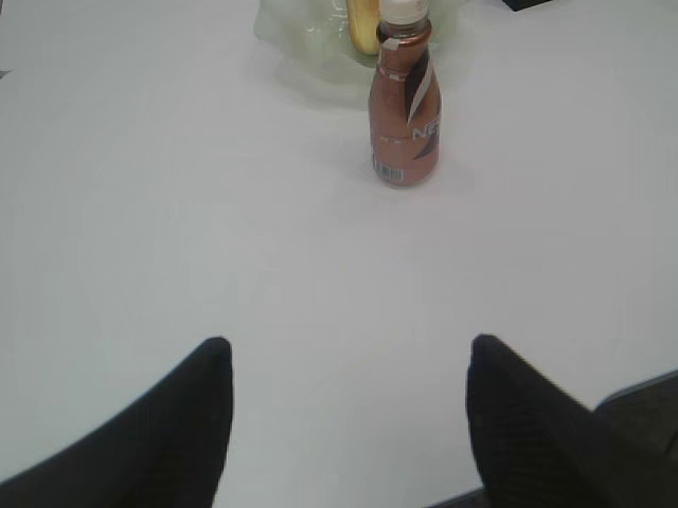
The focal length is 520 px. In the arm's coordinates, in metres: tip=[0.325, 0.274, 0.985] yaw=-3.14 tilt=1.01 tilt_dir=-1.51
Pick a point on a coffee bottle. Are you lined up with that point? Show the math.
Coffee bottle: pixel (406, 102)
Spot straight below the gripper: below the picture
Error right in the picture ≈ 0.031 m
Error up in the picture ≈ 0.268 m
Picture right, in the arm's axes = (cos(yaw), sin(yaw)) = (cos(-3.14), sin(-3.14)) = (-1.000, -0.002)
Picture up, in the arm's axes = (-sin(yaw), cos(yaw)) = (0.002, -1.000)
Move = error right * picture right + error up * picture up = 0.031 * (-1.000, -0.002) + 0.268 * (0.002, -1.000) = (-0.030, -0.268) m
Goal = tip + move = (0.325, 0.274) + (-0.030, -0.268) = (0.295, 0.006) m
Distance to move = sqrt((-0.030)^2 + (-0.268)^2) = 0.270 m
Lined up (within 0.02 m)? 0.270 >= 0.02, so no
